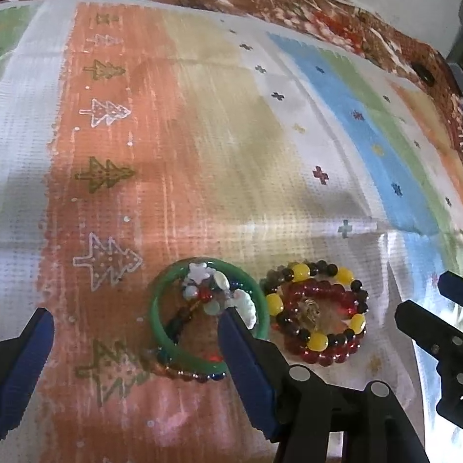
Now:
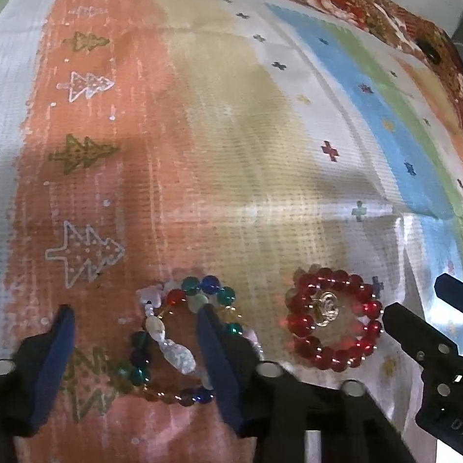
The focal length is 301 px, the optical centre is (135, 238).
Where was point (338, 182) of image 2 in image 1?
[327, 203]
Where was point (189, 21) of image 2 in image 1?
[197, 53]
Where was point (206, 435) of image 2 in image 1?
[212, 419]
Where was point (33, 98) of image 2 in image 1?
[58, 122]
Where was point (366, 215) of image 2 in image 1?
[352, 232]
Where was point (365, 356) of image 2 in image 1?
[349, 354]
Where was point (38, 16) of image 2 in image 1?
[59, 41]
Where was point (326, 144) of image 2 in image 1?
[317, 169]
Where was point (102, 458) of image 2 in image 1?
[122, 439]
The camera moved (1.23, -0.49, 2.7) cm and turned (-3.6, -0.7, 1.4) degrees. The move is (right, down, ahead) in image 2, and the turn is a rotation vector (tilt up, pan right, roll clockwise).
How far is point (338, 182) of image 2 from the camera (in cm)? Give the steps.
Match in image 1: (327, 203)
Lens distortion: too large to triangulate
Depth ≈ 18.2 cm
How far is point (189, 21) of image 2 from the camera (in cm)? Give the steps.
Match in image 1: (197, 53)
Lens distortion: too large to triangulate
Depth ≈ 25.9 cm
